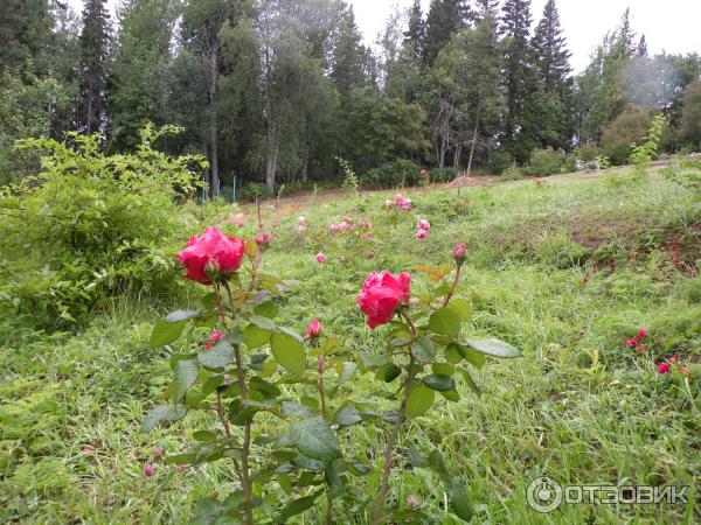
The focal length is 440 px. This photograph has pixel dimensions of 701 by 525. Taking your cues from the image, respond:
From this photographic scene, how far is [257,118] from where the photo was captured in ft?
65.1

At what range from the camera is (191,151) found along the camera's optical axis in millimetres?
18734

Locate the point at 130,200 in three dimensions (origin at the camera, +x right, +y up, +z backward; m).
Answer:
(-1.35, 0.38, -2.70)

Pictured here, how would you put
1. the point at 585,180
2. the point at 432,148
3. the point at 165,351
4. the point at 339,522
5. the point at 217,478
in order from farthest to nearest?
the point at 432,148
the point at 585,180
the point at 165,351
the point at 217,478
the point at 339,522

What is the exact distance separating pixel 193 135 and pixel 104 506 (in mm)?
20502

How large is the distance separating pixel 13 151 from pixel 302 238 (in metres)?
6.81

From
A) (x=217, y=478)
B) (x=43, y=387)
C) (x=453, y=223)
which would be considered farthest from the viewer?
(x=453, y=223)

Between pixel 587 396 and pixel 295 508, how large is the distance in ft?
3.83

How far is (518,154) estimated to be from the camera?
2722cm

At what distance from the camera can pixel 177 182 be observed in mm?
3113

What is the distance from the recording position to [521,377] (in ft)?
5.62

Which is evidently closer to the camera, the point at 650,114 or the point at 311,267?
the point at 311,267

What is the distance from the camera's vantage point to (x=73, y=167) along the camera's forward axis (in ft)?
9.46

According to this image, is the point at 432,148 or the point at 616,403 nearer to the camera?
the point at 616,403

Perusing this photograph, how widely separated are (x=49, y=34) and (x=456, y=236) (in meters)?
23.7

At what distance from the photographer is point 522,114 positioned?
27797mm

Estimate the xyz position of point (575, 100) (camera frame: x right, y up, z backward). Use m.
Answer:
(16.52, 11.89, -32.28)

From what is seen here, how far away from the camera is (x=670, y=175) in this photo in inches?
157

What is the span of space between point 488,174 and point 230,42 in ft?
49.0

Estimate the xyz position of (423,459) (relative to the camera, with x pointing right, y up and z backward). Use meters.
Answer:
(0.13, -0.36, -0.80)

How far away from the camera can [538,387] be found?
1.63 meters

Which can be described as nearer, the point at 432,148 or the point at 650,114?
the point at 650,114

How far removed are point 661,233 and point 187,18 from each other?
2223 cm
